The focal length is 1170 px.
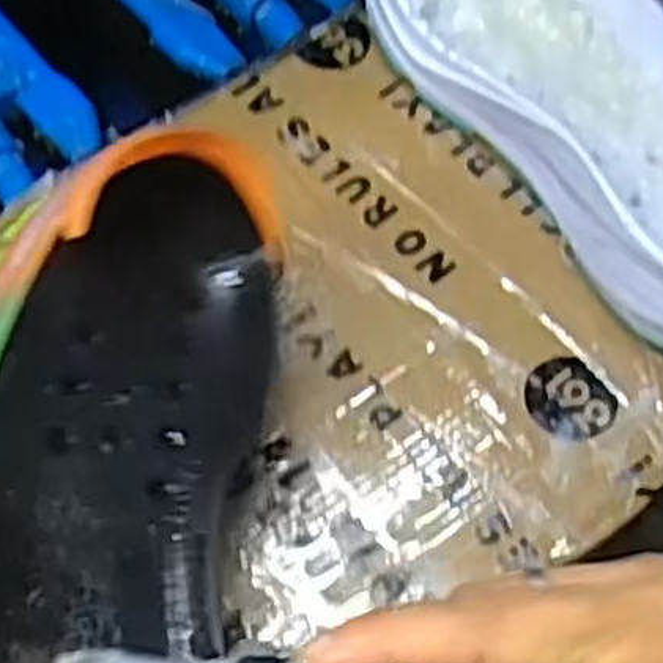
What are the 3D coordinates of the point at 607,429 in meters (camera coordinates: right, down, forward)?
(0.099, 0.035, 0.413)

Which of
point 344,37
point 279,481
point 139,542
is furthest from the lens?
point 344,37

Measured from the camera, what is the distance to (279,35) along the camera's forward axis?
1.807 feet

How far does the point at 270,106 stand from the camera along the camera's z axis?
0.480 meters

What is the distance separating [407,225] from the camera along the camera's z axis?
1.490ft

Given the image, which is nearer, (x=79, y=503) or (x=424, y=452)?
(x=79, y=503)

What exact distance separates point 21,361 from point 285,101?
19.8 cm

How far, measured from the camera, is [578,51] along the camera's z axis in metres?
0.470

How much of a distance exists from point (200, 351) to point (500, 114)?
0.503 ft

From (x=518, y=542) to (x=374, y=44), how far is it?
0.221m

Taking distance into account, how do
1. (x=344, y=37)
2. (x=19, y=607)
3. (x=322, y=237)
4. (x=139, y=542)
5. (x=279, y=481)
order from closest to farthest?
(x=19, y=607) → (x=139, y=542) → (x=279, y=481) → (x=322, y=237) → (x=344, y=37)

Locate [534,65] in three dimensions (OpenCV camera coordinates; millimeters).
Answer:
(79, -102, 465)

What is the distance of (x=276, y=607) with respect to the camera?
38.0cm

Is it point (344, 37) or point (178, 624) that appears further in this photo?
point (344, 37)

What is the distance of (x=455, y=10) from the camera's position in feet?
1.564

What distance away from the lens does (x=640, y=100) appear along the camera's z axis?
0.453 meters

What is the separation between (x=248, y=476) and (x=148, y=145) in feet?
0.379

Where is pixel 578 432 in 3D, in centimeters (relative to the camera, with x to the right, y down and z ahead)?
(8.9, 3.6, 41.3)

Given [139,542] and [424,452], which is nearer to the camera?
[139,542]

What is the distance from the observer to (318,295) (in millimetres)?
437

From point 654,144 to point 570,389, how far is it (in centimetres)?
10.0

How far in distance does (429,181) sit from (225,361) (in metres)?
0.133

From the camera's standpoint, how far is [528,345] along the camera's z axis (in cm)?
42.8
